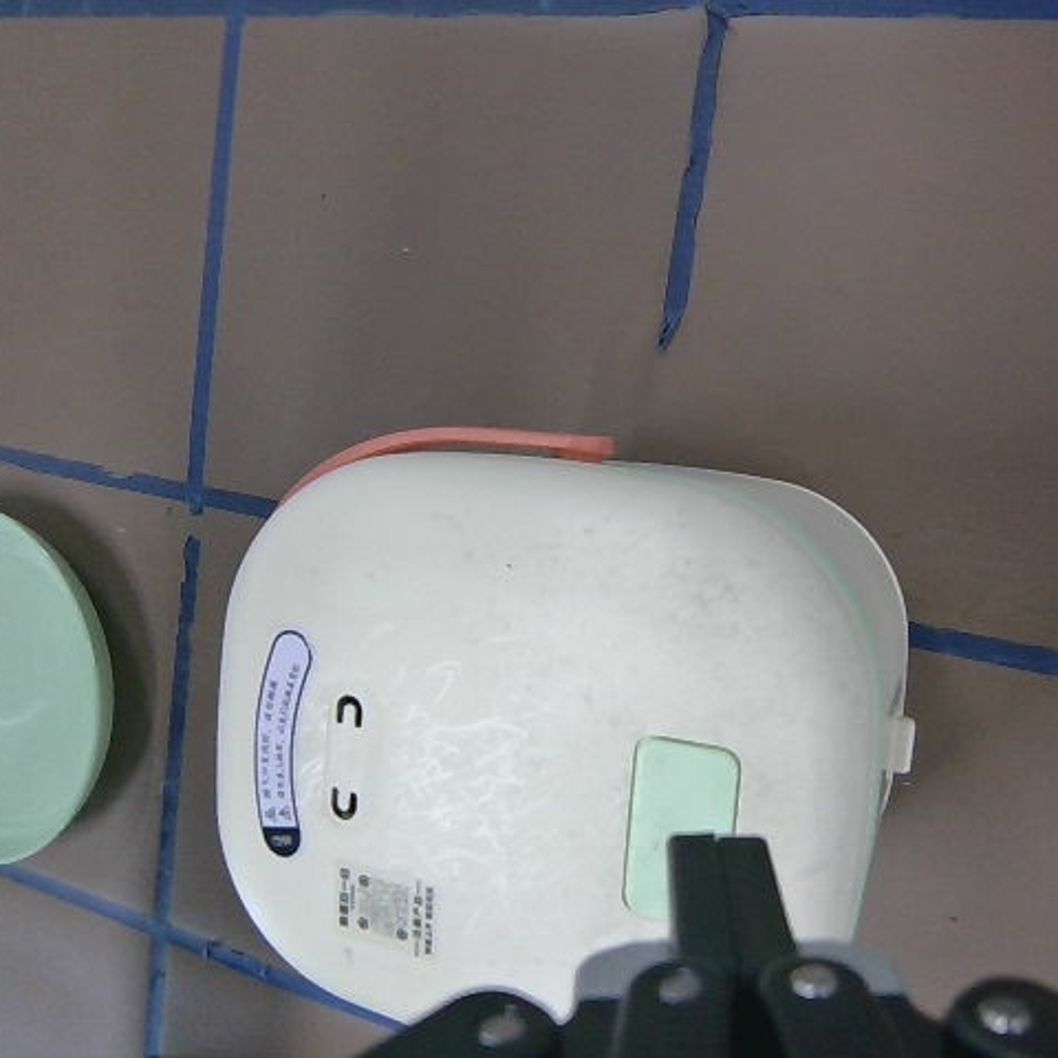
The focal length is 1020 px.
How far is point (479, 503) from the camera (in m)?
0.262
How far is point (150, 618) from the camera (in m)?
0.535
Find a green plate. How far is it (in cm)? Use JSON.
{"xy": [23, 677], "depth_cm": 56.4}
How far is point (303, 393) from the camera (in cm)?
49.3
